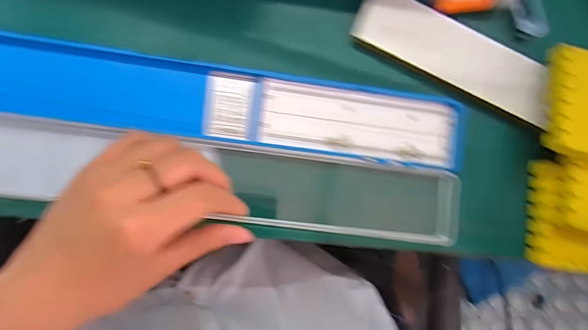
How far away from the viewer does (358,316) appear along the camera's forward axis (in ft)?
1.028

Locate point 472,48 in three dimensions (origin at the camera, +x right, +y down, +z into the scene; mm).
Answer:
(138, -91, 320)

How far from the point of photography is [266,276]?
0.336m

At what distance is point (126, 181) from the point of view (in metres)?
0.205

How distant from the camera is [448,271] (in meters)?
0.439

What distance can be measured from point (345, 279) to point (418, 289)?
0.168 metres

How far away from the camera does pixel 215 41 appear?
0.464m

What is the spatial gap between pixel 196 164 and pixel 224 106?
0.067 metres

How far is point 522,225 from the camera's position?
31.7 cm

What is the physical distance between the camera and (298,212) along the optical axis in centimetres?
32.5

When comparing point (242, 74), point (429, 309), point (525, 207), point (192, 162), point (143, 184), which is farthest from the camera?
point (429, 309)

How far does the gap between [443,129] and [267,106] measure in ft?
0.448

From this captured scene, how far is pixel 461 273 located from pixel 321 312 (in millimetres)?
320

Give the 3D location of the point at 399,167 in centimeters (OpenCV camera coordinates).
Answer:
(7.7, 0.2, 29.4)

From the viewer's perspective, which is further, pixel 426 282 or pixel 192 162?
pixel 426 282

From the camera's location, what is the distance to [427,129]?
0.307m

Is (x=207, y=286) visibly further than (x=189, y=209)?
Yes

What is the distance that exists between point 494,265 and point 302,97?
429mm

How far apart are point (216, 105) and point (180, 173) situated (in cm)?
7.7

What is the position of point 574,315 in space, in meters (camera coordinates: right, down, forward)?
(0.399, 0.216, 0.587)

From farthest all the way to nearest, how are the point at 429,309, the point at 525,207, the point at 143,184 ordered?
1. the point at 429,309
2. the point at 525,207
3. the point at 143,184

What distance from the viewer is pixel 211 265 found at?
1.121 feet
